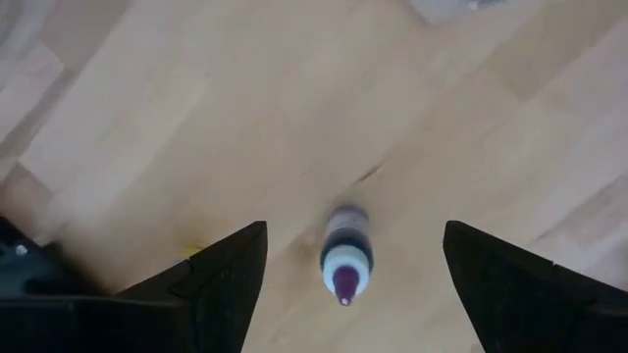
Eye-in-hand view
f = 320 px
The distance between the lens and the spot at (514, 256) is 7.8 cm.
The image puts the spot at (432, 125) at a depth of 25.6 cm.
Weighing the spot at (325, 302) against the spot at (550, 31) for camera distance, the nearer is the spot at (550, 31).
